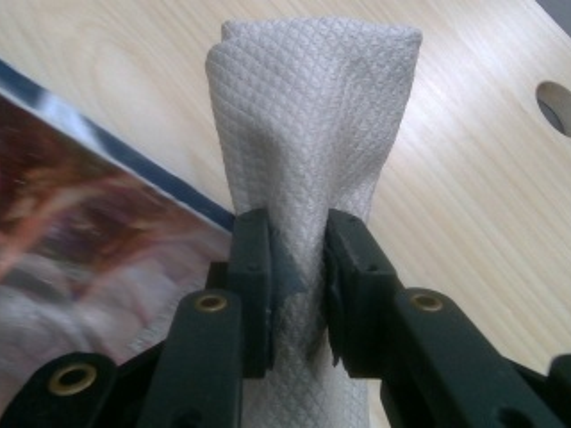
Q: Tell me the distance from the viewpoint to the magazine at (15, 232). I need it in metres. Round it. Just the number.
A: 0.13
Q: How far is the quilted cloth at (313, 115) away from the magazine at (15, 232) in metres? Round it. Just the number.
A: 0.11
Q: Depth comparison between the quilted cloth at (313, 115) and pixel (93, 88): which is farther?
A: pixel (93, 88)
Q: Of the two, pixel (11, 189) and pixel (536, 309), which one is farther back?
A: pixel (536, 309)
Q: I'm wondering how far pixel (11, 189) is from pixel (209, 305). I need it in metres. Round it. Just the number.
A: 0.11
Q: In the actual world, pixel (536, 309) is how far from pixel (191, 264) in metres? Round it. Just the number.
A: 0.19
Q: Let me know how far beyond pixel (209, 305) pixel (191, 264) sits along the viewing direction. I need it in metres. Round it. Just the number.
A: 0.08
